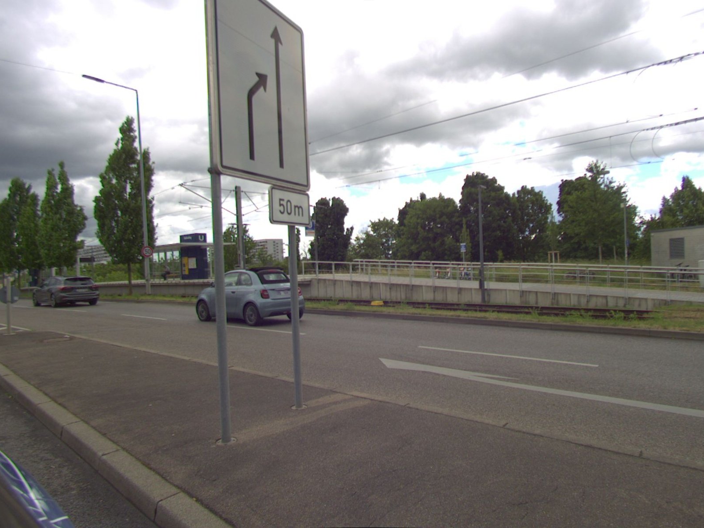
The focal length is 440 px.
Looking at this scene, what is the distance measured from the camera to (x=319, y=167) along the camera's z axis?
174 inches

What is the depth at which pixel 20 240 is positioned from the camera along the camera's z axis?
36.6 m

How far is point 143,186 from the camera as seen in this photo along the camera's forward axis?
80.6 ft

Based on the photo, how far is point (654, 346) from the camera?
7.50 meters

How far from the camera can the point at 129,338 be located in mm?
10415

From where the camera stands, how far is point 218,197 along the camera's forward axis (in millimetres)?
3437

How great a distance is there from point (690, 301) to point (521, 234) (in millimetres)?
32662

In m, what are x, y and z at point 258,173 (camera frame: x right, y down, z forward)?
(-0.79, -0.75, 3.78)

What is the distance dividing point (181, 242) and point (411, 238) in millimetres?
22392

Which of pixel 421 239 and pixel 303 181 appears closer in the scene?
pixel 303 181

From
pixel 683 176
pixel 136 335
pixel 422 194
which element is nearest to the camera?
pixel 136 335

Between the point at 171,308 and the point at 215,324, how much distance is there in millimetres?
7366

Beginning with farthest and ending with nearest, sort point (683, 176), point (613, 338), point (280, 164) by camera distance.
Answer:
point (683, 176) > point (613, 338) > point (280, 164)

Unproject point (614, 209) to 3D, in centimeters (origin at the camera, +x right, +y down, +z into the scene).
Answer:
(1749, -352, 2845)

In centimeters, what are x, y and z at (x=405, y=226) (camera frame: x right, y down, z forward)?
(593, -398, 4753)

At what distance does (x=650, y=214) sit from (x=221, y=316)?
118 ft

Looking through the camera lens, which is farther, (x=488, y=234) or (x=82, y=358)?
(x=488, y=234)

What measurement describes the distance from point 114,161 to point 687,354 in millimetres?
28452

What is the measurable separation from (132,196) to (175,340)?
19.5 m

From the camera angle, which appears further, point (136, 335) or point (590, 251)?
point (590, 251)

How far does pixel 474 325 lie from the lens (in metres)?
10.8

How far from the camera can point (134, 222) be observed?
85.5 feet

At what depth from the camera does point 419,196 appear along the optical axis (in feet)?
166
